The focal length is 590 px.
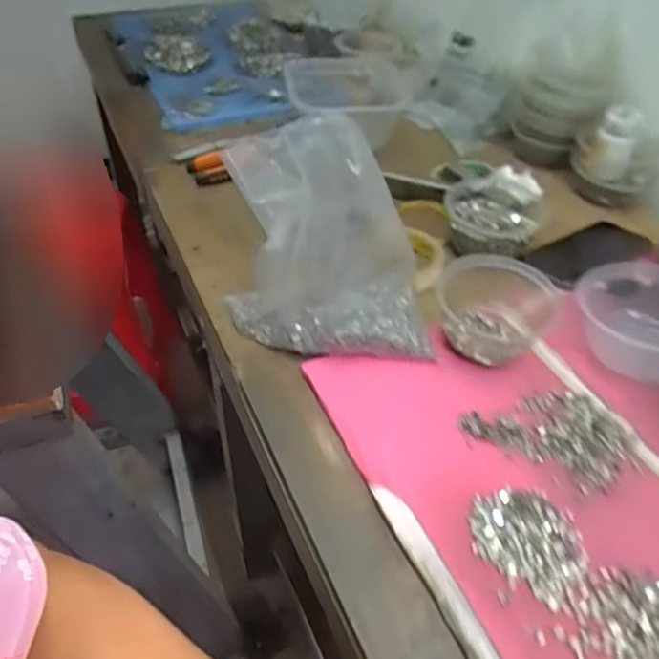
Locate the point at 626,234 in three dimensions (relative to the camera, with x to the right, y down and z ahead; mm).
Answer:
(397, -127, 785)

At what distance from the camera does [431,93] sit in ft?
2.975

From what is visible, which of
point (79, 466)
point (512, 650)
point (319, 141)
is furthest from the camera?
point (79, 466)

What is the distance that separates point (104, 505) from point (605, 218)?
28.53 inches

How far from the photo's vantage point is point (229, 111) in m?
0.886

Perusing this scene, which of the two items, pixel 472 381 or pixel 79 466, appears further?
pixel 79 466

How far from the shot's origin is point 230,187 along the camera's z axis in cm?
76.3

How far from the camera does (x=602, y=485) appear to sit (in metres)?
0.475

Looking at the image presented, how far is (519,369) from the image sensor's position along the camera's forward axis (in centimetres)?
55.0

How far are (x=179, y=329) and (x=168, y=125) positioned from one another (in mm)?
568

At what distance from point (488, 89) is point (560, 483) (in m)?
0.629

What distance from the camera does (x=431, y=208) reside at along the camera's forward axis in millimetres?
753

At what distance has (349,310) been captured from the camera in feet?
1.807

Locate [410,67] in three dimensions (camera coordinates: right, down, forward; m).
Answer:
(0.144, -0.468, 1.047)

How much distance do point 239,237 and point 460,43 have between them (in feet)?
1.370

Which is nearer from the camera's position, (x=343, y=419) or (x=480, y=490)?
(x=480, y=490)

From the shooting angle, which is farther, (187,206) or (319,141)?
(187,206)

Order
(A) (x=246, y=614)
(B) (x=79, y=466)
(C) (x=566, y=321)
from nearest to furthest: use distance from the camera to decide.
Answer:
(C) (x=566, y=321)
(B) (x=79, y=466)
(A) (x=246, y=614)

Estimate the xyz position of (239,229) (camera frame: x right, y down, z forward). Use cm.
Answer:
(-12.0, -13.3, 77.9)

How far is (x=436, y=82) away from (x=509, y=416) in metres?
0.581

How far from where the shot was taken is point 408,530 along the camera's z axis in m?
0.442

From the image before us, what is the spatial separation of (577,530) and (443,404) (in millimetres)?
144

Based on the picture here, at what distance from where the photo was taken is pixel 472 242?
0.653 metres
